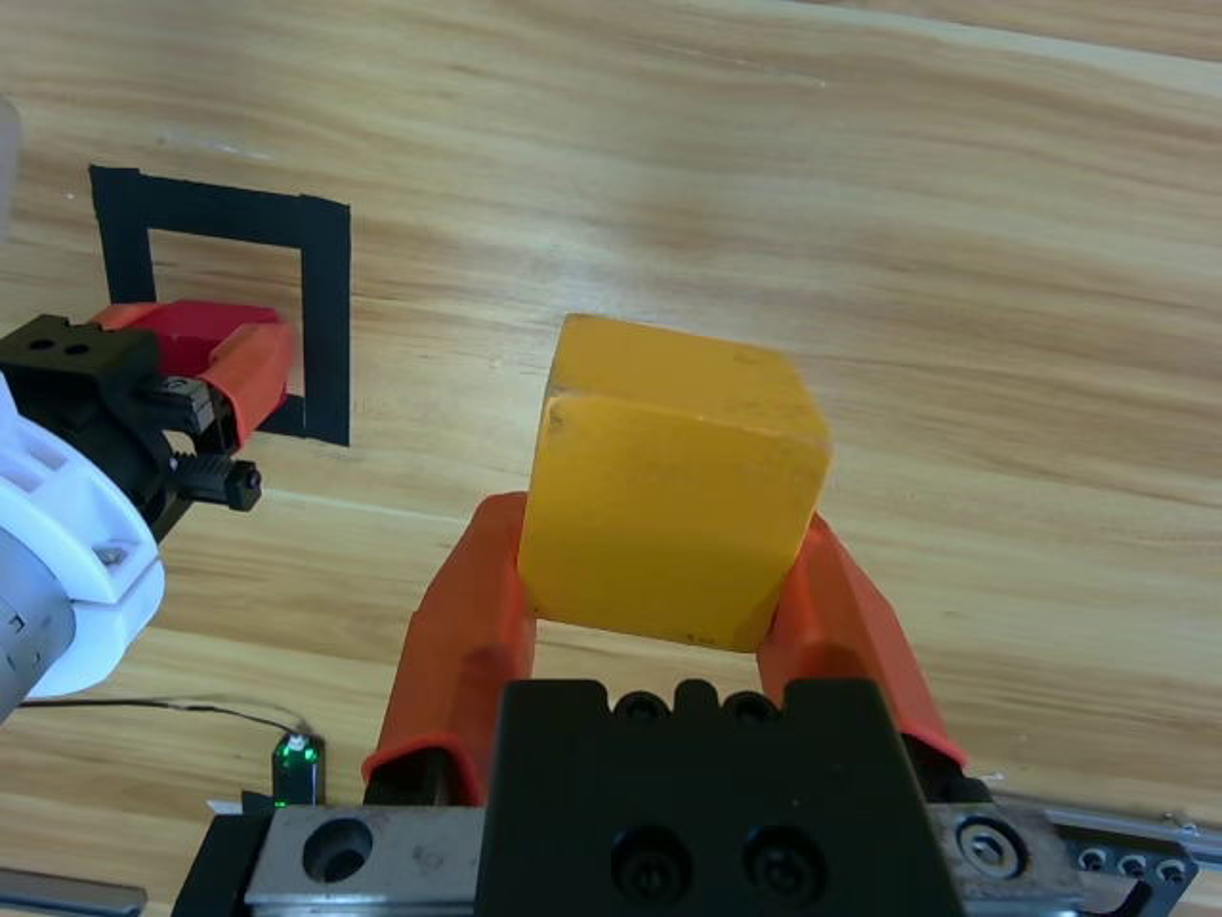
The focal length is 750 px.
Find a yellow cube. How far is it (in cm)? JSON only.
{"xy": [684, 444], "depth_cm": 10.8}
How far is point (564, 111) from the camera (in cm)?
26.6
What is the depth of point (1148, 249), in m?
0.273
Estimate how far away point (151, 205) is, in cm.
29.0
